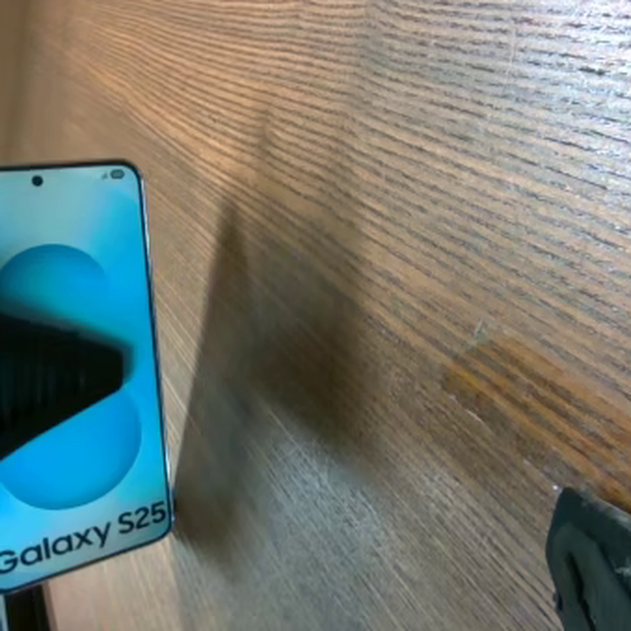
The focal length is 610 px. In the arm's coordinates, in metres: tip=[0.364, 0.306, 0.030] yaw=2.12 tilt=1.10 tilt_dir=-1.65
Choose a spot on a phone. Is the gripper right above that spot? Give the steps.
Phone: pixel (34, 229)
Going straight down, the gripper lands at: (451, 487)
Gap right in the picture ≈ -0.110 m
Gap up in the picture ≈ 0.065 m
Picture right, in the arm's axes = (cos(yaw), sin(yaw)) = (cos(2.12), sin(2.12)) = (-0.522, 0.853)
Picture up, in the arm's axes = (-sin(yaw), cos(yaw)) = (-0.853, -0.522)
Move = gap right × picture right + gap up × picture up = -0.110 × (-0.522, 0.853) + 0.065 × (-0.853, -0.522) = (0.002, -0.128) m
Target = tip + move = (0.364, 0.306) + (0.002, -0.128) = (0.366, 0.178) m
Distance to move = √(0.002² + (-0.128)²) = 0.128 m
Lined up (within 0.02 m)? 0.128 ≥ 0.02, so no
